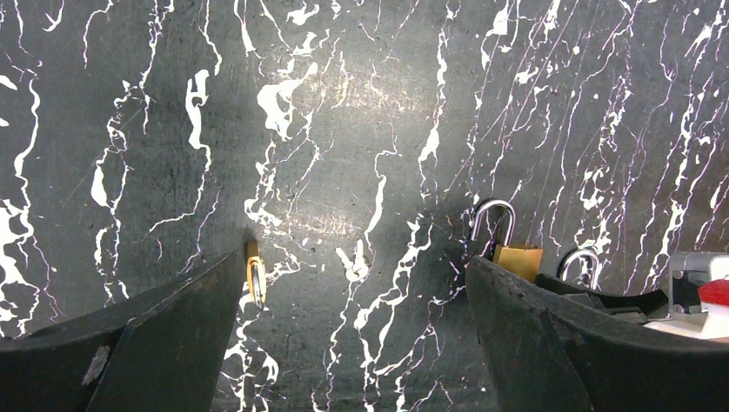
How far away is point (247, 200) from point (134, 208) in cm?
7.6

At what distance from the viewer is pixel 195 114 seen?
0.825 feet

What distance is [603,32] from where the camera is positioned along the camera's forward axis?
0.33 meters

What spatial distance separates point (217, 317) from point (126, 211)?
18.1cm

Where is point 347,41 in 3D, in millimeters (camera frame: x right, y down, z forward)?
(-12, -117, 269)

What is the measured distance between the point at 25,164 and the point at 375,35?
246 millimetres

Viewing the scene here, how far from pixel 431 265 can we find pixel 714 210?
1.191 feet

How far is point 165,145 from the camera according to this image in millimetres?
251

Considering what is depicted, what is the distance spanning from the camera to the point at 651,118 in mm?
373

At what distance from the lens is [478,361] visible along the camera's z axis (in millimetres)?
393

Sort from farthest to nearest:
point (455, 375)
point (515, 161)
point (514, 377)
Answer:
point (455, 375) → point (515, 161) → point (514, 377)

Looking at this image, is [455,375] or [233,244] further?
[455,375]

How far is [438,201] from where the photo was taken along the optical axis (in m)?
0.33

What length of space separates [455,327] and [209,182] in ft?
0.87

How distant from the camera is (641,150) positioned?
1.249 ft

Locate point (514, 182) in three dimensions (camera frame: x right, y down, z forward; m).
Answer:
(0.136, -0.021, 0.345)

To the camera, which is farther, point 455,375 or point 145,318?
point 455,375

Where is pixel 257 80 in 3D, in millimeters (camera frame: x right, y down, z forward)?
(-74, -86, 257)

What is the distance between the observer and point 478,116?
315mm

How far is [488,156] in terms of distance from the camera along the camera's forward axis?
0.33 meters

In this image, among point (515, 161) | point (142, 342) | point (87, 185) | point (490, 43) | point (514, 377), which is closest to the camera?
point (142, 342)

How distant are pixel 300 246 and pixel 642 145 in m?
0.35

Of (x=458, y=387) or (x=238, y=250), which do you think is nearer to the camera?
(x=238, y=250)
